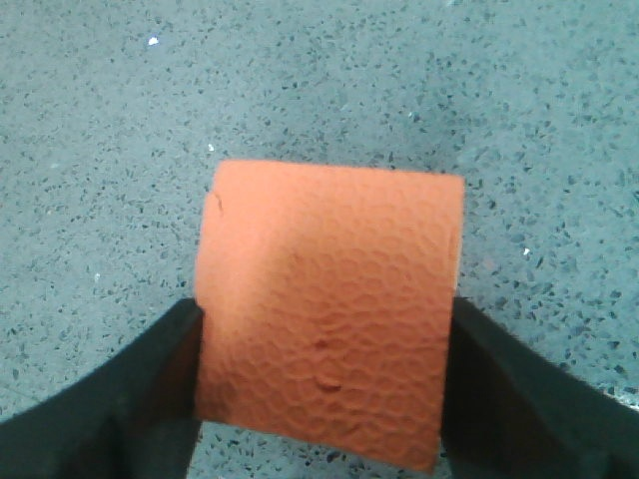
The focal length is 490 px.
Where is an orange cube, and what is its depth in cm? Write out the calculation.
Pixel: (329, 318)
Endpoints: (308, 441), (337, 166)
Size in pixels = √((337 − 308)² + (441 − 166)²) = 277 px
True size ≈ 5.7 cm
Distance from the camera = focal length × true size ÷ size in pixels = 490 × 5.7 ÷ 277 = 10.1 cm
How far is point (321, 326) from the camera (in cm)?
9.9
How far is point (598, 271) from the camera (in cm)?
14.7
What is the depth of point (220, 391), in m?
0.100
